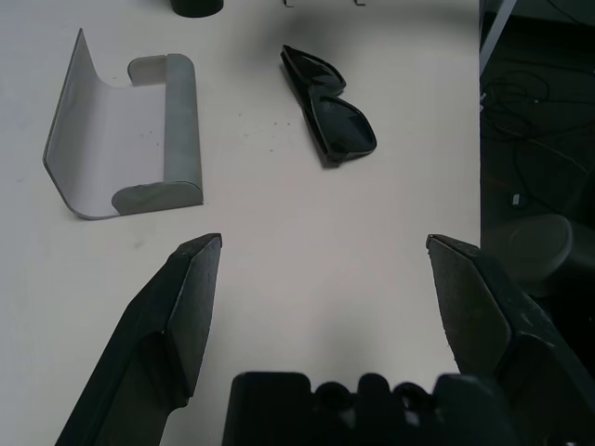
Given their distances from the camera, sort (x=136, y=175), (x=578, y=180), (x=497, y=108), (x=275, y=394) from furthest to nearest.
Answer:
(x=497, y=108) > (x=578, y=180) > (x=136, y=175) > (x=275, y=394)

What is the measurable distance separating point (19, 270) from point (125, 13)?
1.073 ft

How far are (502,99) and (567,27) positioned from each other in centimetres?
73.2

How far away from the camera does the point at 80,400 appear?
6.3cm

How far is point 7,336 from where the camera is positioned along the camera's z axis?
0.19 metres

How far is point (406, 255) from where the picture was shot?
0.738 feet

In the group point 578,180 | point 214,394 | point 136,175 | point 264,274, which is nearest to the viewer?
point 214,394

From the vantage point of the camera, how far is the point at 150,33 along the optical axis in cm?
38.0

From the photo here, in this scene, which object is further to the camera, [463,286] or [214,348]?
[214,348]

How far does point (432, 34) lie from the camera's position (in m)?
0.39

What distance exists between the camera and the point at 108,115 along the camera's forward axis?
0.974 feet

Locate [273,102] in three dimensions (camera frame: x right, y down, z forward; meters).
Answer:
(-0.021, -0.103, 0.314)

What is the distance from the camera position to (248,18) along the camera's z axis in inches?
15.94

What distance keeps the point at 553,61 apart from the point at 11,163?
2226 mm

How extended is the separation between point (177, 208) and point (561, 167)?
5.144 feet

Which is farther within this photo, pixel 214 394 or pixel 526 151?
pixel 526 151

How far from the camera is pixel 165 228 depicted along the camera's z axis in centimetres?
23.5

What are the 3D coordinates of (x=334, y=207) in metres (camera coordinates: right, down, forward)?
(0.025, -0.010, 0.247)

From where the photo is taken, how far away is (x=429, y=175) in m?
0.27

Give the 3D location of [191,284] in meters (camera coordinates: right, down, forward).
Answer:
(-0.027, 0.016, 0.094)

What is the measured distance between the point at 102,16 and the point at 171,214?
0.997 ft

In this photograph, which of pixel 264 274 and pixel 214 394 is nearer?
pixel 214 394

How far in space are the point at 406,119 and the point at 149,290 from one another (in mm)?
271
